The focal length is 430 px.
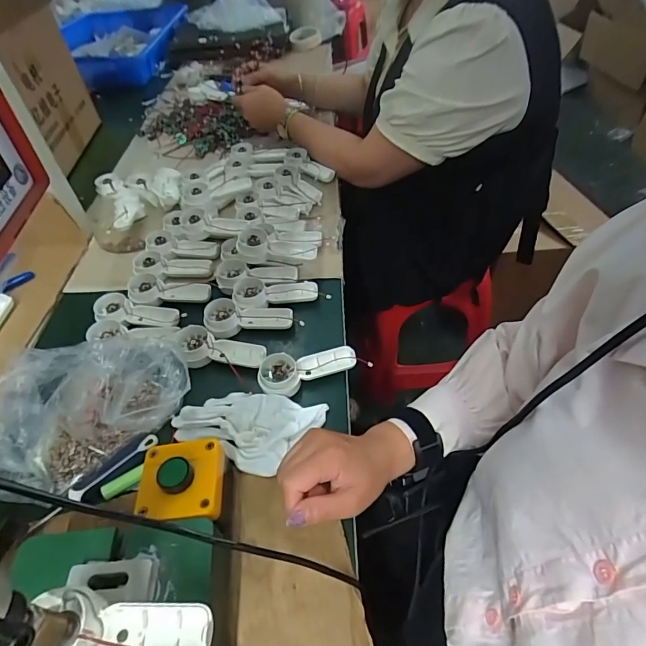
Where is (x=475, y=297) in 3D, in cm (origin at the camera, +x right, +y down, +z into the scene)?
(36.1, -6.0, 101.7)

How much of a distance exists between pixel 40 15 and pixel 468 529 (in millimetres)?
1057

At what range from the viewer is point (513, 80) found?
583 millimetres

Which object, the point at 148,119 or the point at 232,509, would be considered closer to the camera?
the point at 232,509

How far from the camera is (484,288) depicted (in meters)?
1.01

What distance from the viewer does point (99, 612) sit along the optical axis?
25.9cm

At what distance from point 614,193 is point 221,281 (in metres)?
1.98

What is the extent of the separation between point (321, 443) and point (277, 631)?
15.0 cm

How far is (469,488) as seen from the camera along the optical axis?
0.45 meters

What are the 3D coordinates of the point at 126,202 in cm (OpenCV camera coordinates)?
(-32.7, -20.0, 71.8)

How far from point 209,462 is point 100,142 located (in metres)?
1.00

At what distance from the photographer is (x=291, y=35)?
4.246 ft

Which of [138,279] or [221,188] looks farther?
[221,188]

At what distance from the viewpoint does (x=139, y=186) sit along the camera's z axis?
0.76 m

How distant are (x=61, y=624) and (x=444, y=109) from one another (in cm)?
67.7

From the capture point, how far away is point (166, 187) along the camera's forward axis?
0.74m

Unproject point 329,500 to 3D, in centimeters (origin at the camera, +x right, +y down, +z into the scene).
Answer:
(0.5, 14.4, 35.0)

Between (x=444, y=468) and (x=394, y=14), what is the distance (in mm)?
730

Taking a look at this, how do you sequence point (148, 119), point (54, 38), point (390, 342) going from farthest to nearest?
point (390, 342), point (148, 119), point (54, 38)

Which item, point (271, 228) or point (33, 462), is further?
point (271, 228)

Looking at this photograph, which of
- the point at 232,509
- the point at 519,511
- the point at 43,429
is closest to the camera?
the point at 519,511

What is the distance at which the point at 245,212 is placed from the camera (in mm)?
690

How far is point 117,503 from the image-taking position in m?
0.41
